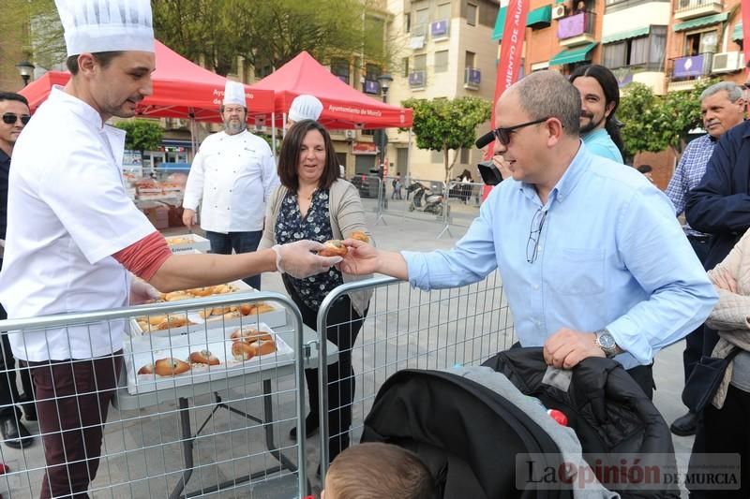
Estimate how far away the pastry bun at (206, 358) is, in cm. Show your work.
Edges: (188, 357), (220, 361)
Real size across the line of sight ≈ 12.4 cm
Apparent size = sqrt((220 - 188)^2 + (361 - 357)^2) = 32 px
Focal length ≈ 490 px
Depth = focal length * real size / apparent size = 490 * 12.4 / 32 = 189.9 cm
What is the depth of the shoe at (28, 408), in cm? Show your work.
Edges: (26, 396), (31, 421)
Real size across the line of sight ≈ 16.5 cm
Apparent size = sqrt((31 - 26)^2 + (421 - 396)^2) = 25 px
Depth = focal length * real size / apparent size = 490 * 16.5 / 25 = 323.4 cm
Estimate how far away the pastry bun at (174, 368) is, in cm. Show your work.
Edges: (153, 366), (190, 366)
Real size across the line of sight ≈ 14.0 cm
Apparent size = 190 - 153 = 37 px
Depth = focal length * real size / apparent size = 490 * 14.0 / 37 = 185.4 cm
